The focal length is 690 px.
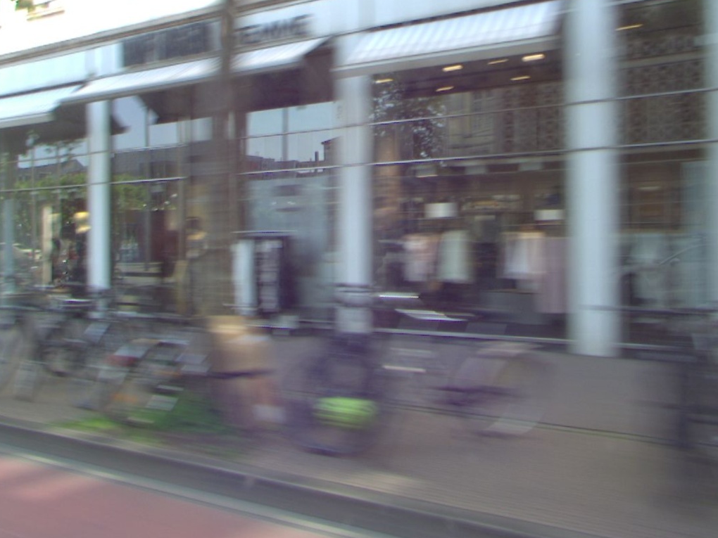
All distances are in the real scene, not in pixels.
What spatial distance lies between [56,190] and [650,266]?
43.1ft

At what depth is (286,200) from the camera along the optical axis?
11065 millimetres

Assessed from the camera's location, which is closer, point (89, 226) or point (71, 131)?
point (89, 226)

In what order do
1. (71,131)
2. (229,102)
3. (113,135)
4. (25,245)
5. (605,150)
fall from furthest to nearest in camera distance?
(71,131) → (25,245) → (113,135) → (605,150) → (229,102)

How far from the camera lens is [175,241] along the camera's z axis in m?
15.8

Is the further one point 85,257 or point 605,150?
point 85,257

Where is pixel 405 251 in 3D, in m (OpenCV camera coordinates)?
(0.69, -0.26, 10.38)

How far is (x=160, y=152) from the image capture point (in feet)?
42.3

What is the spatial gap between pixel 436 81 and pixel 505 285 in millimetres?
4537

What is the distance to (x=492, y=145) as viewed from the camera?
1905 cm

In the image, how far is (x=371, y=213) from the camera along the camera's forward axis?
33.9ft

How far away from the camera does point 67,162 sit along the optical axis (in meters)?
16.3

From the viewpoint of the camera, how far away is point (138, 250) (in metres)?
14.0

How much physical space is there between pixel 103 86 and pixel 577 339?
29.3ft

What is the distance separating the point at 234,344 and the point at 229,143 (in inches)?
63.6

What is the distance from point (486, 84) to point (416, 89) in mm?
1418

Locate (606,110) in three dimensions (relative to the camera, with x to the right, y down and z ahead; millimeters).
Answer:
(3119, -1922, 8662)

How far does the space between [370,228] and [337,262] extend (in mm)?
882

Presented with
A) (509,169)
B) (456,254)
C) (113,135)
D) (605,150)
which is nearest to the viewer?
(605,150)

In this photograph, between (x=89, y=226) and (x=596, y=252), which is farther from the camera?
(x=89, y=226)

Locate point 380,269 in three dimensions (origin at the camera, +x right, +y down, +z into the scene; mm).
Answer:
(355, -11, 11618)

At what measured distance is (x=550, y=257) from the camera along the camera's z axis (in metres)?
9.33

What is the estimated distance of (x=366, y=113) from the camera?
10.2 meters
